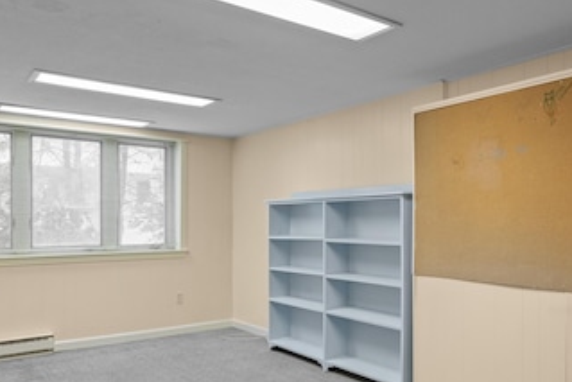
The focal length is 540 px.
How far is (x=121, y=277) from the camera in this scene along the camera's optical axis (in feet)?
21.1

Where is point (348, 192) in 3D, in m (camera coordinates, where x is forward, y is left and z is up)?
(4.85, -0.58, -0.02)

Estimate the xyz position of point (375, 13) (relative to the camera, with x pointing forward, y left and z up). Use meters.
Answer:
(2.89, -0.48, 0.93)

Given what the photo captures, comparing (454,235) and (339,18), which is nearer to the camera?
(339,18)

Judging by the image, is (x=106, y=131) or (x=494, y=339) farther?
(x=106, y=131)

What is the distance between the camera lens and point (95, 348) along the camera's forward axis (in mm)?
6094

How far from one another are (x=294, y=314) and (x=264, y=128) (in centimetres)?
219

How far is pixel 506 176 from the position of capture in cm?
329

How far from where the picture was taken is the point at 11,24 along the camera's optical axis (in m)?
3.29

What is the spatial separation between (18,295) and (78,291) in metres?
0.54

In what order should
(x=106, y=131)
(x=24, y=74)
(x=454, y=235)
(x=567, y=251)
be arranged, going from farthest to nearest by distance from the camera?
(x=106, y=131) > (x=24, y=74) > (x=454, y=235) > (x=567, y=251)

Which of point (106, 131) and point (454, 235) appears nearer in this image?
point (454, 235)

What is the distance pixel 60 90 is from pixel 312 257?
2.79 metres

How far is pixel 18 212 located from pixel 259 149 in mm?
2595

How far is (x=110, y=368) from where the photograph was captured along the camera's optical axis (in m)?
5.25

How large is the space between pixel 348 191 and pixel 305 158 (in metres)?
1.11

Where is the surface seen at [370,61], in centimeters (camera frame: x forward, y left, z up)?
(375, -59, 88)

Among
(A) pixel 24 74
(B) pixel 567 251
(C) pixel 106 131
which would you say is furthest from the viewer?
(C) pixel 106 131

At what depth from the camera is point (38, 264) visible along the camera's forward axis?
5977 mm

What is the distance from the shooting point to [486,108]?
344 cm

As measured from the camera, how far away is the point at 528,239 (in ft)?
10.3

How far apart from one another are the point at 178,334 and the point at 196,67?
3733 mm

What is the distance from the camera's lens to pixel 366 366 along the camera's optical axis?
4616 millimetres
